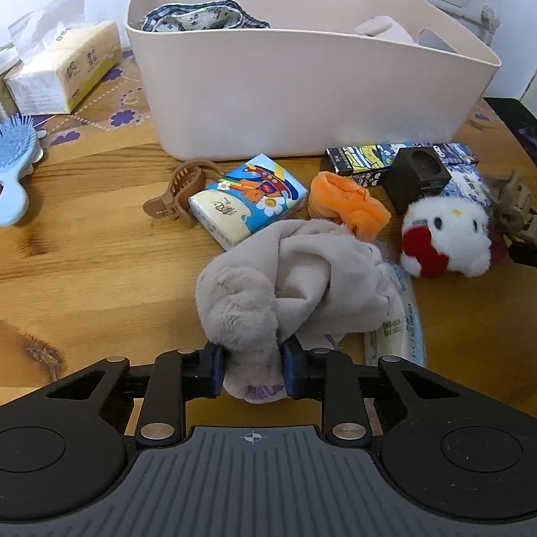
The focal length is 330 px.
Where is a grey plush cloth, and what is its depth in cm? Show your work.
Location: (299, 277)
Edge pixels: (254, 234), (311, 335)
Apparent span = √((311 - 254)² + (335 - 234)²) = 116 px
Physical span ≈ 5.2 cm
Distance from the camera = focal length × physical span / apparent span = 330 × 5.2 / 116 = 14.8 cm
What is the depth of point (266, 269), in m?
0.13
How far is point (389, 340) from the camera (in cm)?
16.6
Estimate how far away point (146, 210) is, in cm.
22.3
